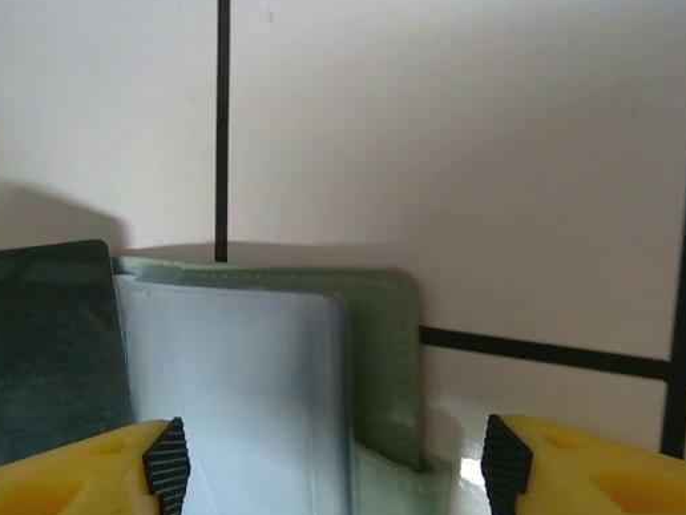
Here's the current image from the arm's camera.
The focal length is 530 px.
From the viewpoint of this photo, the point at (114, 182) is 14.5 centimeters away.
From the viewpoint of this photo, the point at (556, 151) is 9.9 centimeters away.
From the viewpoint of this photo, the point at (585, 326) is 10.0 centimeters away.
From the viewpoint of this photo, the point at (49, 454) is 7.5 centimeters away.
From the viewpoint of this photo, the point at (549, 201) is 10.0 centimeters away.
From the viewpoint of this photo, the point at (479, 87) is 10.3 centimeters away.
